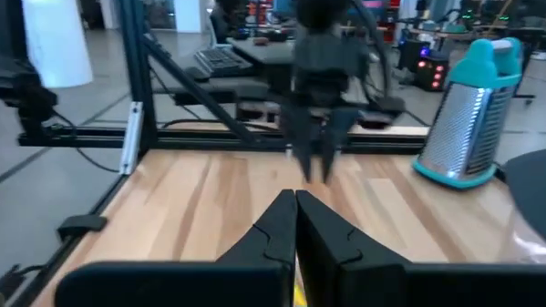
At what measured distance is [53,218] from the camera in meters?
1.740

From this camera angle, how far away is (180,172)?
570mm

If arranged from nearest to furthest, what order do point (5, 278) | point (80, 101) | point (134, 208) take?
point (5, 278)
point (134, 208)
point (80, 101)

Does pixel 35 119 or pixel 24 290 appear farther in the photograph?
pixel 35 119

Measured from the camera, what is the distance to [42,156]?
2410 mm

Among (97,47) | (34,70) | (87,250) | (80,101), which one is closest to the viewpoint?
(87,250)

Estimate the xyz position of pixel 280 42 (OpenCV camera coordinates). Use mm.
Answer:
(31, -475, 1266)

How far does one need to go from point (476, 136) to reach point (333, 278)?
0.565 meters

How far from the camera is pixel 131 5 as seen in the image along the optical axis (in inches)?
20.52

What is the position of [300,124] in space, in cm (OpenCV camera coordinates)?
(2.8, -3.0, 31.0)

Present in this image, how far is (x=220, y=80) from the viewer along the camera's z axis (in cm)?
94.6

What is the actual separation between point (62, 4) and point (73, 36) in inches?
13.25

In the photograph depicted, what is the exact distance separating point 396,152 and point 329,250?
670 millimetres

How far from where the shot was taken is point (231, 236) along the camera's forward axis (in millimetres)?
419

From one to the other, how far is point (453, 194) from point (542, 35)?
15.173 feet

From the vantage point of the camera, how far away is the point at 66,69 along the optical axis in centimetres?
341.0

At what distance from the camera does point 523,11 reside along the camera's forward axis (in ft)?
12.077

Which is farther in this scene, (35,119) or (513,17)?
(513,17)

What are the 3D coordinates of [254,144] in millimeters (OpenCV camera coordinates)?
(-40, -20, 657)

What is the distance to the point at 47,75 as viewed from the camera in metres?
3.328

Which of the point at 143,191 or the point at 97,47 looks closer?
the point at 143,191

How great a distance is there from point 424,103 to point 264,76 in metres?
3.500

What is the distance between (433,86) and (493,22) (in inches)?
39.97
